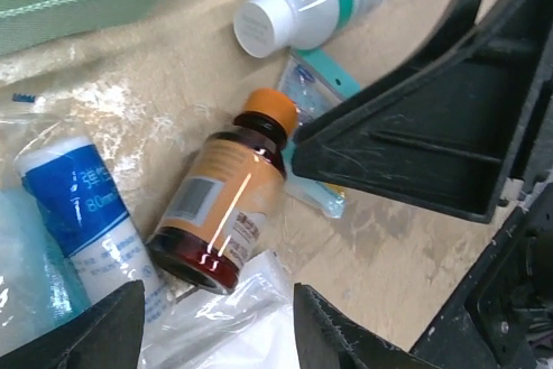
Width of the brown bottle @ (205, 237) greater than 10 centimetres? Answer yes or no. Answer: no
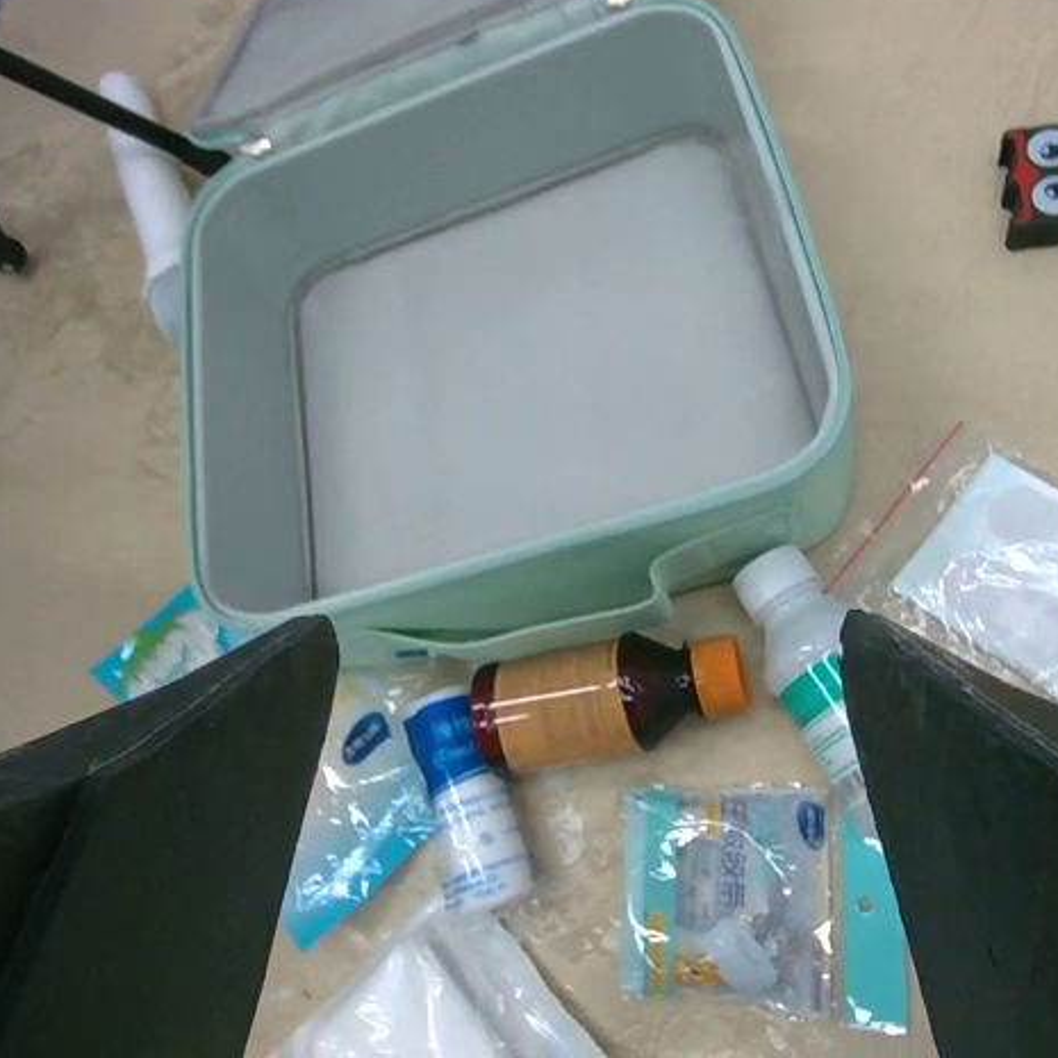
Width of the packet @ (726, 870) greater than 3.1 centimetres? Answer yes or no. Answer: yes
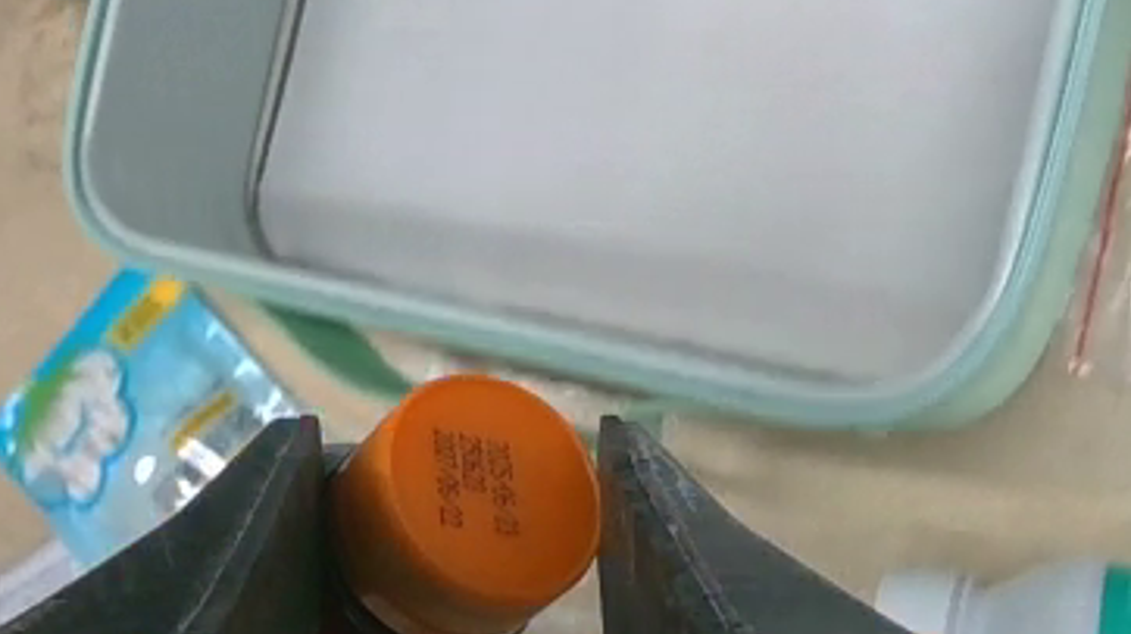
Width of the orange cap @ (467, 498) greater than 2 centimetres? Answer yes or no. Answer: yes
